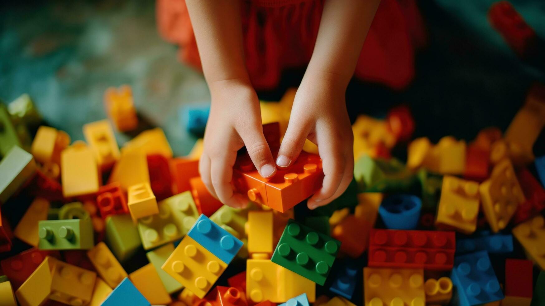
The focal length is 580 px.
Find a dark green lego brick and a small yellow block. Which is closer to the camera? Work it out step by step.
Dark green lego brick: at (306, 252), depth ~ 41.4 cm
Small yellow block: at (78, 170), depth ~ 46.9 cm
Compare the depths: 41.4 < 46.9
Answer: dark green lego brick
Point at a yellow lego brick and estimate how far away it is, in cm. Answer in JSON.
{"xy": [501, 195], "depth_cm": 45.4}
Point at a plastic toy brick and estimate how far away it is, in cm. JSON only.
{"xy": [411, 249], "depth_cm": 42.9}
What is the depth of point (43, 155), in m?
0.493
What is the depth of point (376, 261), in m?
0.425
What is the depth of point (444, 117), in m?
0.544
